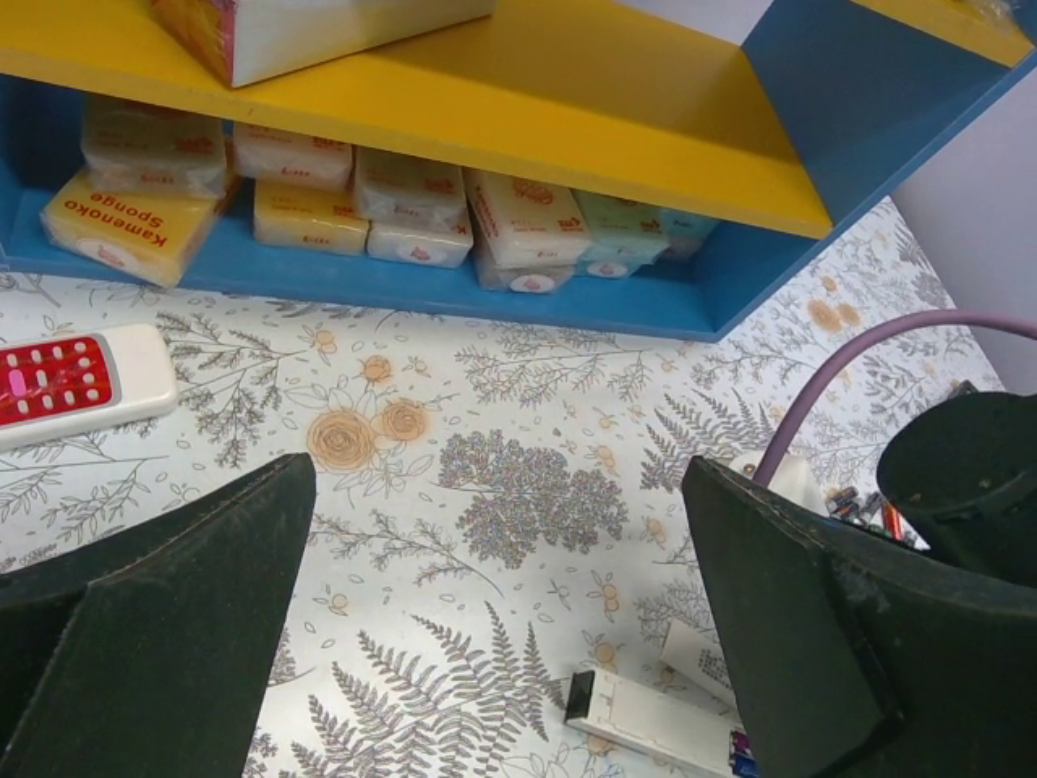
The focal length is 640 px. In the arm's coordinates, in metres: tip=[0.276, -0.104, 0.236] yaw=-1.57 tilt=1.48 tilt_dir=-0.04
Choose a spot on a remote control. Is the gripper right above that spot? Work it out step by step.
Remote control: pixel (73, 384)
Spot straight below the gripper: (333, 653)
Gap right in the picture ≈ -0.151 m
Gap up in the picture ≈ 0.110 m
Picture right, in the arm's axes = (cos(yaw), sin(yaw)) = (cos(-1.57), sin(-1.57)) = (0.001, -1.000)
Picture up, in the arm's axes = (-sin(yaw), cos(yaw)) = (1.000, 0.001)
Move = gap right × picture right + gap up × picture up = -0.151 × (0.001, -1.000) + 0.110 × (1.000, 0.001) = (0.110, 0.151) m
New position = tip + move = (0.276, -0.104) + (0.110, 0.151) = (0.386, 0.047) m
Length of the move = √(0.110² + 0.151²) = 0.187 m
Lined up (within 0.02 m)? 0.187 ≥ 0.02, so no
